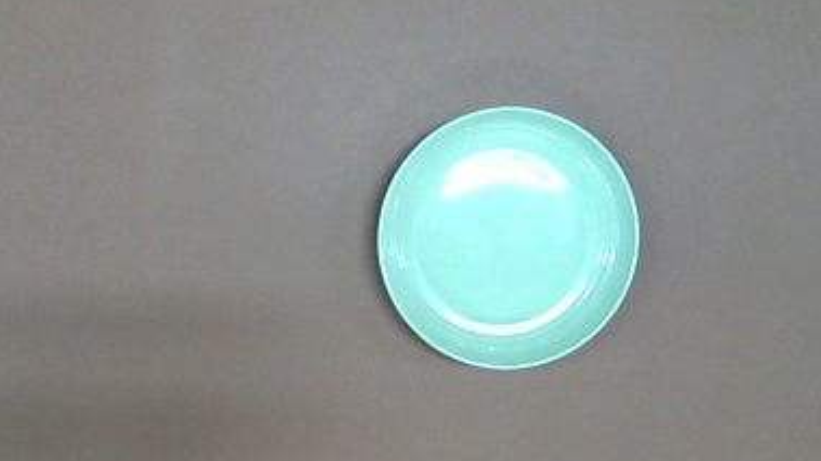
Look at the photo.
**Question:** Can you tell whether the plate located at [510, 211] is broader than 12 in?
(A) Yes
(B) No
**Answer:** B

